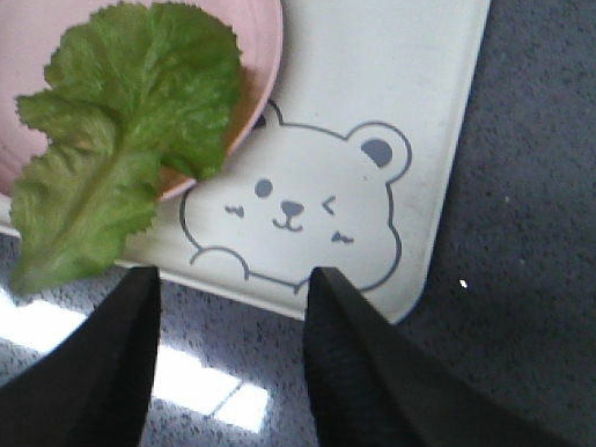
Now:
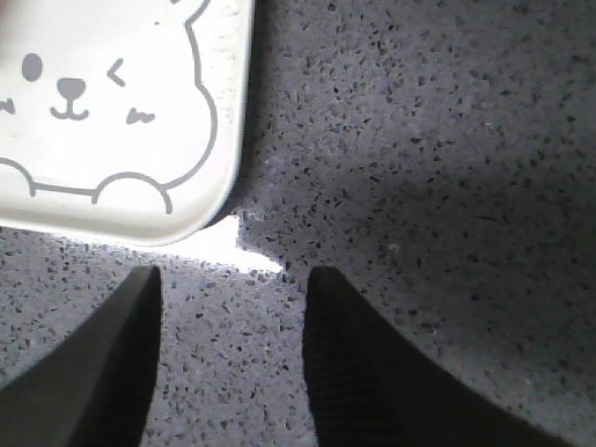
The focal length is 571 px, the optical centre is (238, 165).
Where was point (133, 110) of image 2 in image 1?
[337, 233]
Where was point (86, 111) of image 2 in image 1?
[300, 226]
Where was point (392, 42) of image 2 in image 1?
[528, 225]
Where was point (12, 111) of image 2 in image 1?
[241, 216]
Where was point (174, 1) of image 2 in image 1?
[380, 167]
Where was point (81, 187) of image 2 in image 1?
[287, 280]
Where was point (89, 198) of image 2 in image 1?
[292, 290]
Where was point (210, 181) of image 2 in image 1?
[392, 294]
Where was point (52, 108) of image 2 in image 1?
[274, 219]
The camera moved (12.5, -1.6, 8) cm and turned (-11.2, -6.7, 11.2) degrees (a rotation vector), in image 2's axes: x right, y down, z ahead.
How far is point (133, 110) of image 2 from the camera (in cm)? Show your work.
Match in image 1: (337, 233)
Lens distortion: small
With the camera's turn undone = (337, 233) rotated by (11.2, 6.7, -11.2) degrees = (408, 94)
Parallax in x = 408 - 133 = 275 px
Pixels from centre = 408 - 238 = 170 px
Depth = (focal length · move right - pixels from centre · move ahead) / parallax = (571 · 12.5 - 170 · 8) / 275 = (7137.5 - 1360) / 275 = 5777.5 / 275 = 21.0 cm
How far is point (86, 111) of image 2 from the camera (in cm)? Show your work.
Match in image 1: (300, 226)
Lens distortion: small
With the camera's turn undone = (300, 226) rotated by (11.2, 6.7, -11.2) degrees = (369, 95)
Parallax in x = 369 - 86 = 283 px
Pixels from centre = 369 - 238 = 131 px
Depth = (focal length · move right - pixels from centre · move ahead) / parallax = (571 · 12.5 - 131 · 8) / 283 = (7137.5 - 1048) / 283 = 6089.5 / 283 = 21.5 cm
